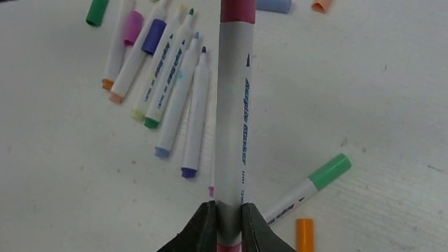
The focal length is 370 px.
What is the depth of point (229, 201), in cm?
14.3
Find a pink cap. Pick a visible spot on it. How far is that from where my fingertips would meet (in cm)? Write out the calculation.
Where the fingertips would meet: pixel (228, 198), depth ≈ 14.9 cm
Pink cap: pixel (134, 23), depth ≈ 33.5 cm
Ahead = object depth - fingertip depth = 33.5 - 14.9 = 18.6 cm
Right of the fingertips ≈ -8.8 cm
Down from the fingertips ≈ -13.6 cm
Total distance = √(ahead² + right² + down²) = √(18.6² + (-8.8)² + (-13.6)²) = 24.7 cm
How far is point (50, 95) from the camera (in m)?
0.35
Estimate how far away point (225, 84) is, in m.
0.14
